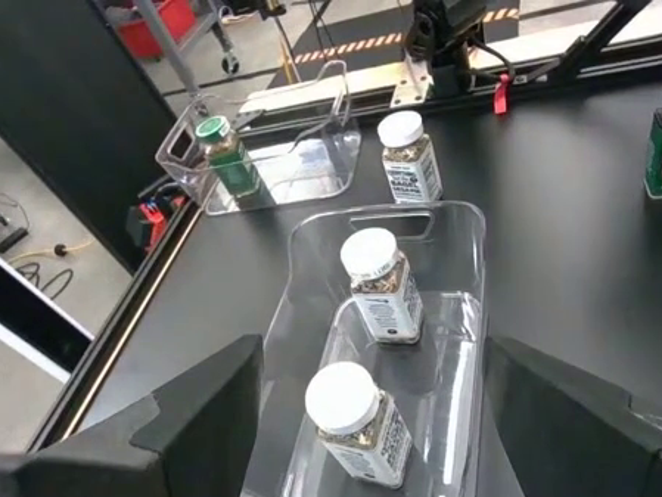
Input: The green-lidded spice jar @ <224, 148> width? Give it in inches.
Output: about 2.0 in
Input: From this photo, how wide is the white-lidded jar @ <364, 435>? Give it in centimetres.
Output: about 5.5 cm
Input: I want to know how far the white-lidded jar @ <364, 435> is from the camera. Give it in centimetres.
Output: about 29.7 cm
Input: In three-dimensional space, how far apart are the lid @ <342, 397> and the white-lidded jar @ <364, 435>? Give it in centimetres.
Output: about 2.8 cm
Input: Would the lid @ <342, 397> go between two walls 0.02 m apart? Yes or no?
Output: no
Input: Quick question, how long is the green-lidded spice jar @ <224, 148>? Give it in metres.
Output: about 0.114 m
